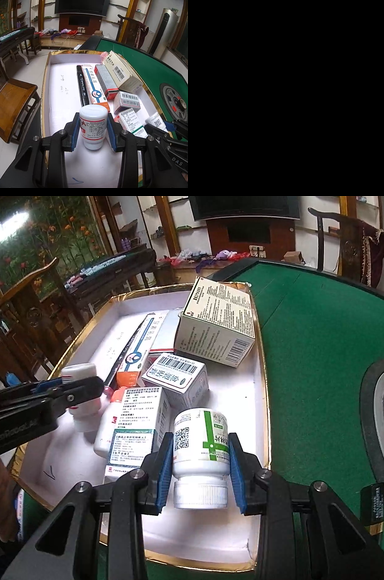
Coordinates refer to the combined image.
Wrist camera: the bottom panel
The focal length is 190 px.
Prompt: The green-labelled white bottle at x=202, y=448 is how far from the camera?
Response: About 96 millimetres

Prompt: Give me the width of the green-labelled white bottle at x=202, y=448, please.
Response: About 31 millimetres

